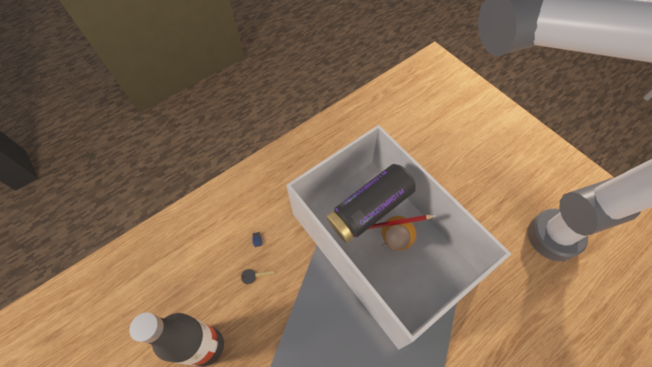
Q: What's the z-distance of the pencil at (401, 221) from the camera? Tell me briefly.
A: Roughly 61.5cm.
Q: Of the two, the surface at (158, 7) and the plug at (257, 239), which one is farther back? Answer in a sentence.
A: The farther one is the surface at (158, 7).
Q: Between the key at (252, 276) and the plug at (257, 239), what's the distance? Tell me briefly.
A: Around 6.7cm.
Q: Judging from the image, how far is the surface at (419, 290) from the pencil at (401, 221)? Tell me briefly.
A: Approximately 13.3cm.
Q: Estimate the camera's range to the key at (252, 276). Tell me briefly.
A: Roughly 66.6cm from the viewpoint.
Q: Depth comparison between the surface at (181, 332) and the surface at (547, 253): which is farther? Answer in a sentence.
A: My answer is the surface at (547, 253).
